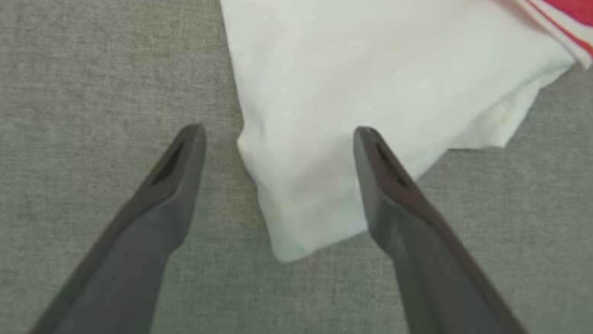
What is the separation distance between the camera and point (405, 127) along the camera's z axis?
12.5 centimetres

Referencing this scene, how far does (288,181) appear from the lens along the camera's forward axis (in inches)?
4.80

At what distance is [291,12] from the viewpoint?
0.13m

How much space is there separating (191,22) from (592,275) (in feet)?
0.62

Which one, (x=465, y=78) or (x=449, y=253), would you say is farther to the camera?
(x=465, y=78)

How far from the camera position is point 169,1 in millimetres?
120

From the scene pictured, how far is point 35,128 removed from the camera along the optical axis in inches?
4.36

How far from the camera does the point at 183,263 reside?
125 mm

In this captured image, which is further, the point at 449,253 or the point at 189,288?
the point at 189,288

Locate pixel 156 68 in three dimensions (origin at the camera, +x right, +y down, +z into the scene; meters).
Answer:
(-0.047, -0.033, 0.119)

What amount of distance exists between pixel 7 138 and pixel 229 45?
78 millimetres

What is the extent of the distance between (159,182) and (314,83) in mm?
66

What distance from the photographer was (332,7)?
0.421ft

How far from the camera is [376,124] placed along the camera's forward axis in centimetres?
12.5

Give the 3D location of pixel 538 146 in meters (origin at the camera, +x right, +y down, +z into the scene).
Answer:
(0.097, -0.009, 0.155)

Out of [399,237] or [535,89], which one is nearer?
[399,237]

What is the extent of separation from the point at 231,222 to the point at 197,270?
0.02 metres

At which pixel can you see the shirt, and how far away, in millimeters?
(375, 45), 130 millimeters
